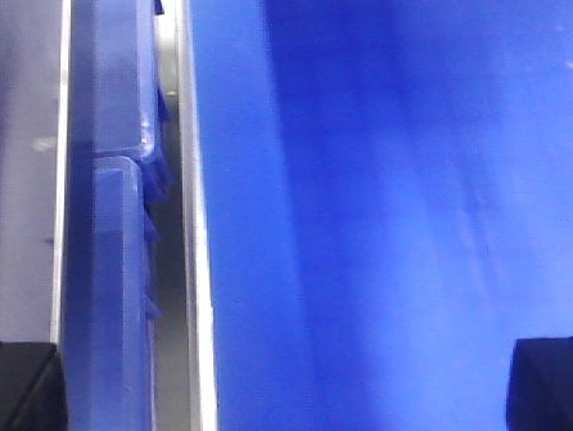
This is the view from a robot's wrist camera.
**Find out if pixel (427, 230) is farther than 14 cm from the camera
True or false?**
True.

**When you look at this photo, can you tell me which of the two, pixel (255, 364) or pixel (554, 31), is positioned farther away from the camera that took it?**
Pixel (554, 31).

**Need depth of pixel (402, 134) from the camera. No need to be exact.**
30 cm.

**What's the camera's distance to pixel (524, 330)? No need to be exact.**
27 cm.

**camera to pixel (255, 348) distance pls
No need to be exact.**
15 cm.

